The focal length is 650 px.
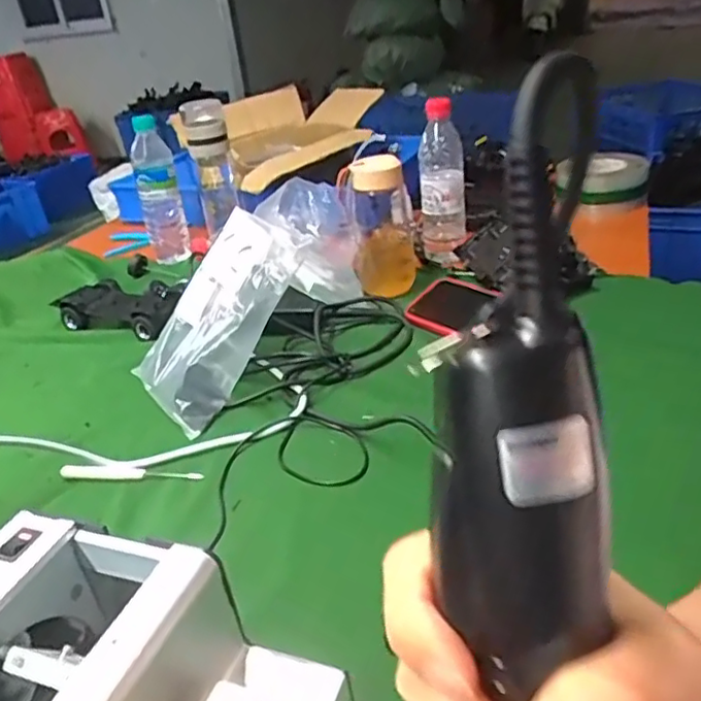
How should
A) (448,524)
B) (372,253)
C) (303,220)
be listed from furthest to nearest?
(303,220), (372,253), (448,524)

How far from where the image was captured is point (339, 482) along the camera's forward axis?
0.56 metres

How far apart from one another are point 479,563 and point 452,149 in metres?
0.84

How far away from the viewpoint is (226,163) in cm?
108.8

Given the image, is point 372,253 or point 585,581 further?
point 372,253

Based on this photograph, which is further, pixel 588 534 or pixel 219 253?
pixel 219 253

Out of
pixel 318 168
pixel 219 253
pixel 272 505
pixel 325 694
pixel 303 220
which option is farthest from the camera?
pixel 318 168

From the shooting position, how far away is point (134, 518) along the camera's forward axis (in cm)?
54.9

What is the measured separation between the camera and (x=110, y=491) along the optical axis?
0.57m

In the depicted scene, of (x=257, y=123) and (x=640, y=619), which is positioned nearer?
(x=640, y=619)

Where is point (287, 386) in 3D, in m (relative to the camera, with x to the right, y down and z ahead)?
(-0.067, 0.037, 0.682)

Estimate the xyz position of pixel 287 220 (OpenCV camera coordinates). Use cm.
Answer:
(-9.0, -18.6, 92.4)

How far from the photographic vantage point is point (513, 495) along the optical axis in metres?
0.14

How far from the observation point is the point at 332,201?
0.92 metres

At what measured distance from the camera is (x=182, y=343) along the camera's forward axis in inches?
27.83

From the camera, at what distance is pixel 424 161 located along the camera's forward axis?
90.5cm

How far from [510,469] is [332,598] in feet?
1.37

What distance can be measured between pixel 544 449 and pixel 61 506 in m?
0.53

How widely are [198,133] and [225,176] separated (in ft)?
0.27

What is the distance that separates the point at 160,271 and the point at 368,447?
58.8 centimetres

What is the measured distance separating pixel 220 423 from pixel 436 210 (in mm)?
462

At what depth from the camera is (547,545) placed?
0.16 metres

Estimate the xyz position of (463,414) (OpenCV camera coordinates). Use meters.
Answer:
(0.026, 0.015, 0.150)
